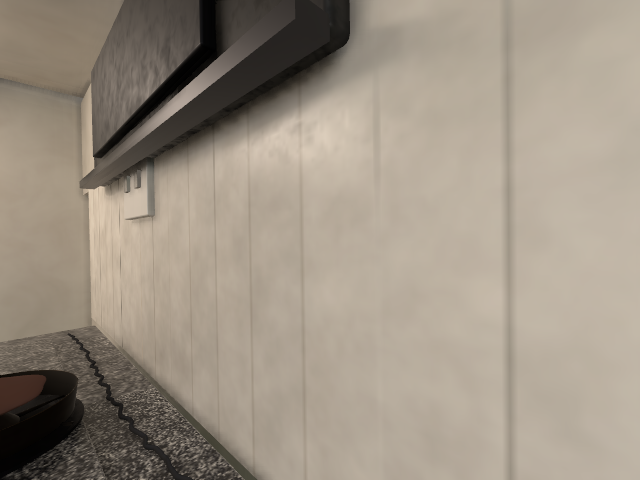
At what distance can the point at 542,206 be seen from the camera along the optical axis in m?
0.326

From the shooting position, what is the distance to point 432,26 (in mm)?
407

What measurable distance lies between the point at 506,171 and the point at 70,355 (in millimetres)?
1921

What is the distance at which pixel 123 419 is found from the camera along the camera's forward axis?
0.937m

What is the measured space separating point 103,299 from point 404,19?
2.240 meters

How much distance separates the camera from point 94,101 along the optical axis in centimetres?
157.1

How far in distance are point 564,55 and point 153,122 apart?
89.8 centimetres

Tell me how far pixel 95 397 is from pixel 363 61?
134.5 centimetres

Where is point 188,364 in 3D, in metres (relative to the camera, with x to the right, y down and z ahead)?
(-0.434, 0.411, 1.004)

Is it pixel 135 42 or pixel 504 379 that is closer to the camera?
pixel 504 379

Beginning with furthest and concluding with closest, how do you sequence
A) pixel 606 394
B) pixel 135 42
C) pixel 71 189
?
1. pixel 71 189
2. pixel 135 42
3. pixel 606 394

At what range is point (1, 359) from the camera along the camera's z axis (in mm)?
1390

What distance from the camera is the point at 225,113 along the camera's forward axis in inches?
30.96

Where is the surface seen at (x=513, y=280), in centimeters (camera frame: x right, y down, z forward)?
(22.0, 4.6, 34.6)

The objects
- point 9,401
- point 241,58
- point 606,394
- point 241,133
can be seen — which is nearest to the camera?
point 606,394

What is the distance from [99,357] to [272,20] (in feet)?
5.399

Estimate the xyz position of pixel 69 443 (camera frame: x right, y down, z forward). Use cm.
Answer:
(-66.6, 54.1, 80.9)

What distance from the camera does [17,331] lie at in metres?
2.374

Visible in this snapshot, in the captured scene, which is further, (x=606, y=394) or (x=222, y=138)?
(x=222, y=138)

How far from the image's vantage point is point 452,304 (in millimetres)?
395

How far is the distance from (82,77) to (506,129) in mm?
3046

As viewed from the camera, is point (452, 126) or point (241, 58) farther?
point (241, 58)

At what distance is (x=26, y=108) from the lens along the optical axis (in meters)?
2.413
